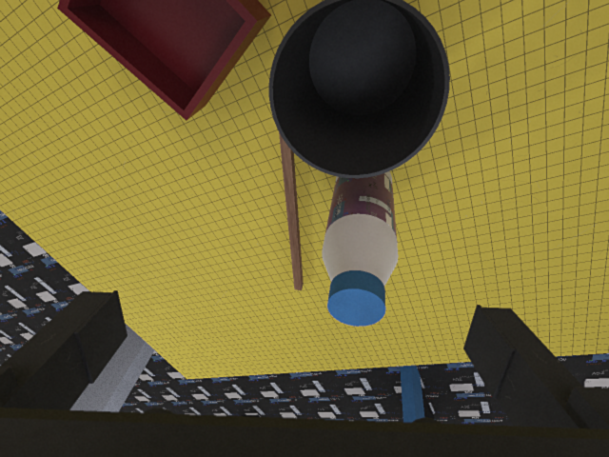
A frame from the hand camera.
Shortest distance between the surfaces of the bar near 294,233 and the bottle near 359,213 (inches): 1.4
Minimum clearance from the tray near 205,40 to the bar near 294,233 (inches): 1.6
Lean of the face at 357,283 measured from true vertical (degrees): 0
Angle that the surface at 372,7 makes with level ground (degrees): 0
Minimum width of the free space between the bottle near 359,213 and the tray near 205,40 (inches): 4.3
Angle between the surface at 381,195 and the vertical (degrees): 0
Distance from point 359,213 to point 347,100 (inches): 3.4
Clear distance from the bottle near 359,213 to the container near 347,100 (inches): 1.2
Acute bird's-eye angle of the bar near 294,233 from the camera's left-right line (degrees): 87
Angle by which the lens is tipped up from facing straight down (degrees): 39
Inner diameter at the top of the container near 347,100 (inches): 3.0
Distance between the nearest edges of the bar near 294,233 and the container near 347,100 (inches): 0.8
